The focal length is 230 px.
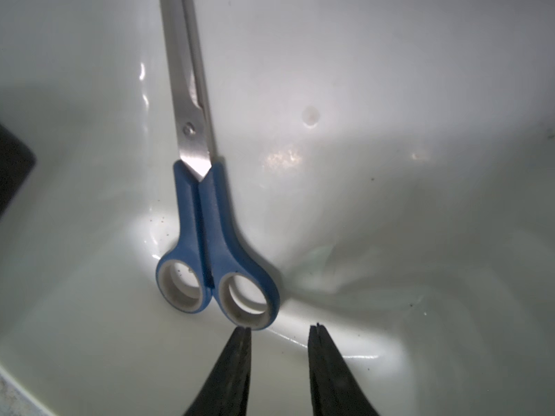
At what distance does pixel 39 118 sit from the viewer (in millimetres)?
75

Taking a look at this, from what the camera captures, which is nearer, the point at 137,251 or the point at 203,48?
the point at 203,48

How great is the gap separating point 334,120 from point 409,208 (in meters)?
0.040

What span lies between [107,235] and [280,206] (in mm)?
86

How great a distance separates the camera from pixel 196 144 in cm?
9.4

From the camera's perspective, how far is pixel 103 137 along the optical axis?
0.098 m

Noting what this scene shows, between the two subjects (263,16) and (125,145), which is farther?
(125,145)

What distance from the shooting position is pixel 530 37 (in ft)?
0.214

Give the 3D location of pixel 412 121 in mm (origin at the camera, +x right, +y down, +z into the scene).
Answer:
(44, -26, 77)

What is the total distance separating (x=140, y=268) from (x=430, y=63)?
152 millimetres

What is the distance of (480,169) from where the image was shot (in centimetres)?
7.6

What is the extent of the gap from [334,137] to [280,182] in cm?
2.6

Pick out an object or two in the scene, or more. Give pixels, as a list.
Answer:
- blue scissors (201, 201)

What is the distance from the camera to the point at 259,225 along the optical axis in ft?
0.353

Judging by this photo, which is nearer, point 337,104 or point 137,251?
point 337,104

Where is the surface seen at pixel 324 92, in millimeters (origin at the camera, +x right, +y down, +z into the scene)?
(16, -37, 81)

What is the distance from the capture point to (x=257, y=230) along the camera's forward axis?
0.109 meters

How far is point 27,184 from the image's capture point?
0.252ft
